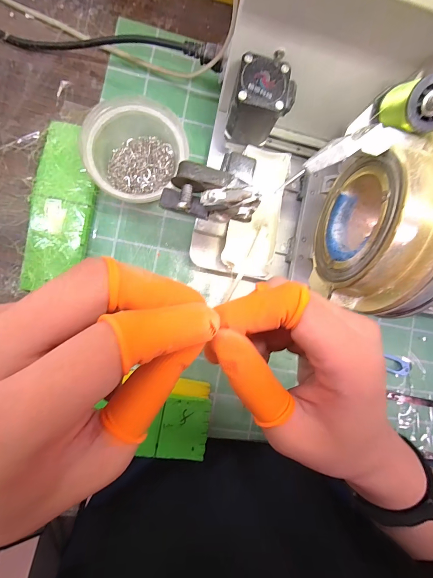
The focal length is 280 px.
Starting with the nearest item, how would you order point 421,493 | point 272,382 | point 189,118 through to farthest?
point 272,382
point 421,493
point 189,118

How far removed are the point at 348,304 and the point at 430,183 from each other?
0.284 feet

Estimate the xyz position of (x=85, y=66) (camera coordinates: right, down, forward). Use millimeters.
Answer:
(-149, -253, 314)

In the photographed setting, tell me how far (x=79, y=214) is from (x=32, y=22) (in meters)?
0.23

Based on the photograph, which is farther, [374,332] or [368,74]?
[368,74]

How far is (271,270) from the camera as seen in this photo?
31.4 cm

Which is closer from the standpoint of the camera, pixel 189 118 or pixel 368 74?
pixel 368 74

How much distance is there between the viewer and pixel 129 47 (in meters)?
0.32

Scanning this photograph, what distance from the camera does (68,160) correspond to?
0.969 ft

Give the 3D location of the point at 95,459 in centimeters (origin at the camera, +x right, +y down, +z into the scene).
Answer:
(-4.9, 6.9, 11.1)

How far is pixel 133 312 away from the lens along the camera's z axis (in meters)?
0.10

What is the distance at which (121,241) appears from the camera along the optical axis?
0.31 m

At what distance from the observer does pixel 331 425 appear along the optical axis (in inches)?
5.31

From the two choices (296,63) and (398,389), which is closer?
(296,63)

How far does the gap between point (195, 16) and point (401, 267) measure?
383 mm

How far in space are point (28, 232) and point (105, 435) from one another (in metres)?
0.26

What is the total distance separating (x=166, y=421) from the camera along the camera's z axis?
29.0 cm

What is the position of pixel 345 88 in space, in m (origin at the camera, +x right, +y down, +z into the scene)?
(0.118, -0.182, 0.252)

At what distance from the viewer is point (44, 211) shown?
0.953ft

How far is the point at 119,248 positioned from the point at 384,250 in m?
0.26

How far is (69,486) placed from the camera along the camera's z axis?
10.4cm

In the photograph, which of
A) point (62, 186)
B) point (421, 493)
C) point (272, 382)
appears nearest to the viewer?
point (272, 382)
